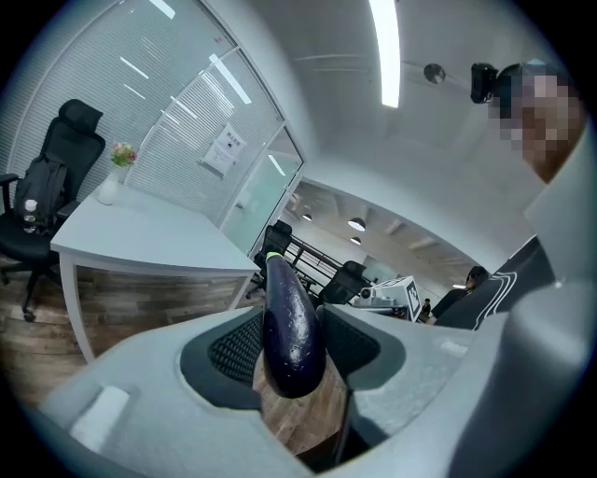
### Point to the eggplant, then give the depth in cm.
(289,323), 9 cm

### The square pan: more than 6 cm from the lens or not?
can't see any square pan

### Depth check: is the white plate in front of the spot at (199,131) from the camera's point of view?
not in the image

